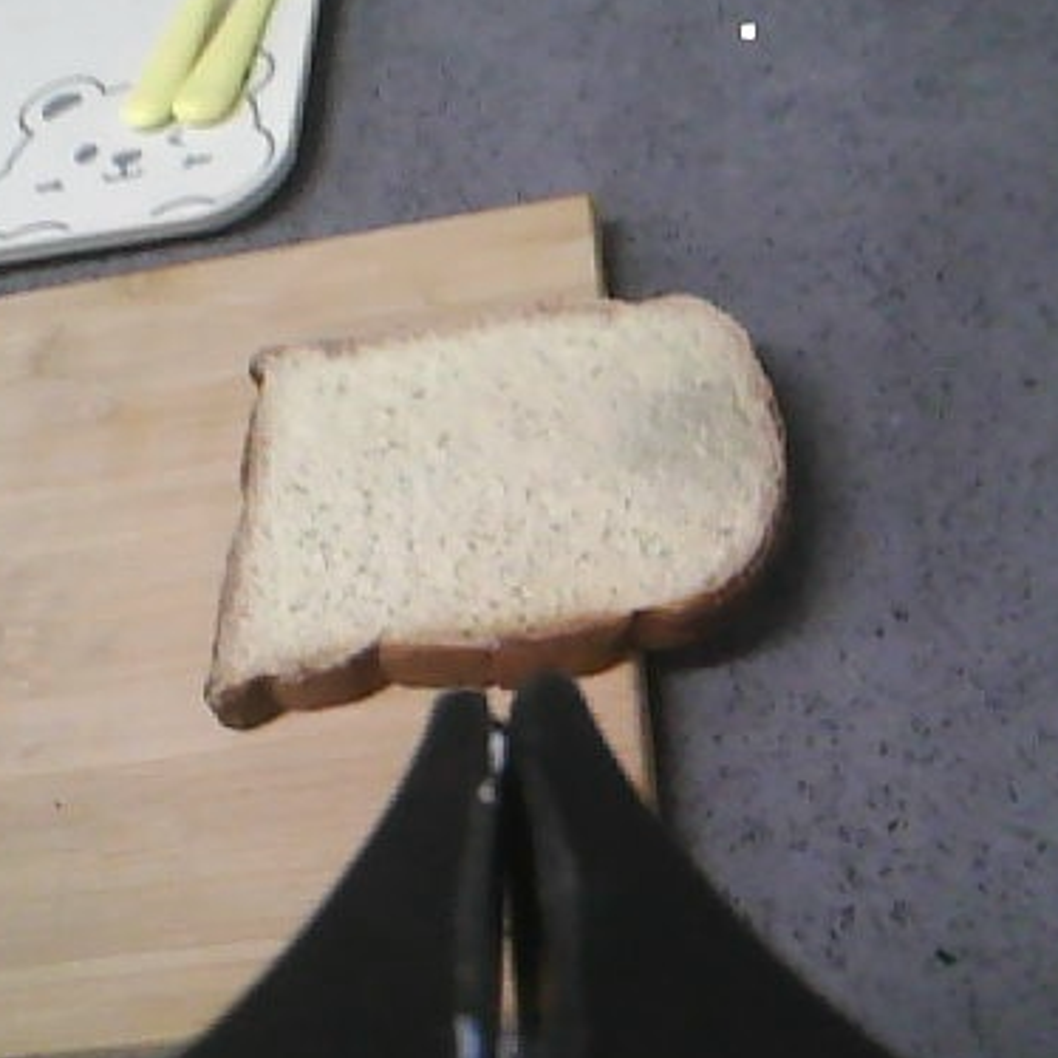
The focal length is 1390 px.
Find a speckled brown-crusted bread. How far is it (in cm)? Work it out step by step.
Pixel: (493, 499)
Edge pixels: (236, 541), (782, 460)
Size in the image = √((782 - 236)² + (541 - 460)²) = 552 px
Actual size ≈ 13.6 cm
Distance = focal length × actual size / size in the image = 1390 × 13.6 / 552 = 34.2 cm
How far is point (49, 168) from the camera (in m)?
0.52
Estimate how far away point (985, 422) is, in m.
0.36
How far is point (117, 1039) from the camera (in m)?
0.29
